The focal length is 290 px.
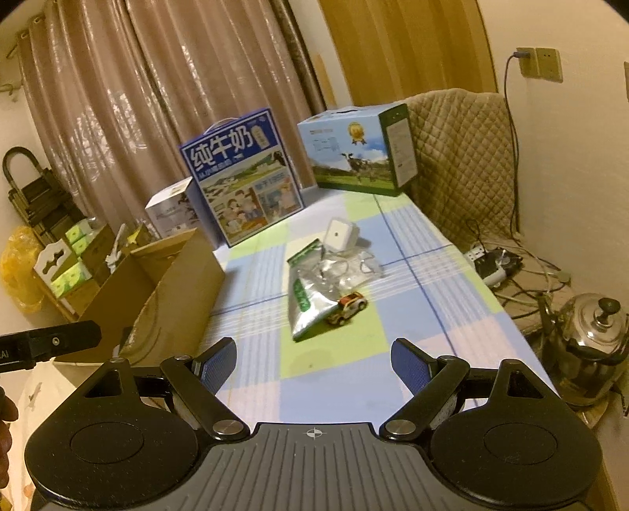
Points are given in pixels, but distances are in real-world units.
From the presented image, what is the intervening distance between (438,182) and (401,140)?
0.247 meters

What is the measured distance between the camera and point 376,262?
1.569ft

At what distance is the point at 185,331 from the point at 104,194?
1777 millimetres

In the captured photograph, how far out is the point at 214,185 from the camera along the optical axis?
62.2 centimetres

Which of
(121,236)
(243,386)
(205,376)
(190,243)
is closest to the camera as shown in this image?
(205,376)

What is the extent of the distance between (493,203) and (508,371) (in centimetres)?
96.4

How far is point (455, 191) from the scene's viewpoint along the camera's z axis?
814mm

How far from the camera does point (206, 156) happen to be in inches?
23.04

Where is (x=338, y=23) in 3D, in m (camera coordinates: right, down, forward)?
(0.062, -0.671, 0.580)

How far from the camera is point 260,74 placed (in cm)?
129.1

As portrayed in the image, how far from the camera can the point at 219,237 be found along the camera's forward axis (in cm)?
73.7

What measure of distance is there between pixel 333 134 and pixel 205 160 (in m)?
0.310

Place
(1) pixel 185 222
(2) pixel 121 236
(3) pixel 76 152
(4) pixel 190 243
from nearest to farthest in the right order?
(4) pixel 190 243 → (1) pixel 185 222 → (2) pixel 121 236 → (3) pixel 76 152

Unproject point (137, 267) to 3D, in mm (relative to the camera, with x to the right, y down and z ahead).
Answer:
(-415, -9, 598)

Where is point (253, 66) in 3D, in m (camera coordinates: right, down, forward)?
(-0.329, -1.092, 1.258)

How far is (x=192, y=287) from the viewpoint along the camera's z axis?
0.486m

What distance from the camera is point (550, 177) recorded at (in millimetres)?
623

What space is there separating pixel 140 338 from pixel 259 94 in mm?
1462

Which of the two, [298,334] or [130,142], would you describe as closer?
[298,334]

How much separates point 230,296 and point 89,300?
1.121 m

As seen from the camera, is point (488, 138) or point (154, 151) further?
point (154, 151)

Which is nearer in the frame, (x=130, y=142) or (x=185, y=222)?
(x=185, y=222)

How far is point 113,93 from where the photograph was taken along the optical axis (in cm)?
120.4
